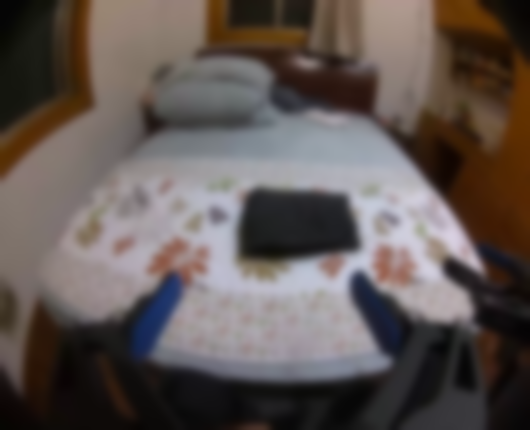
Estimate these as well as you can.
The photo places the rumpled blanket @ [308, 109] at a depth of 1375 mm.
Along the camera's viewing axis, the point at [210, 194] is 722 mm out.
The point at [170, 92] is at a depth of 991 mm.
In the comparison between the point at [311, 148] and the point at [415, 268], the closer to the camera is the point at [415, 268].
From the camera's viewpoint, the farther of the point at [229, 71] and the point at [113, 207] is the point at [229, 71].
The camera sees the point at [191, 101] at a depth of 1023 mm.
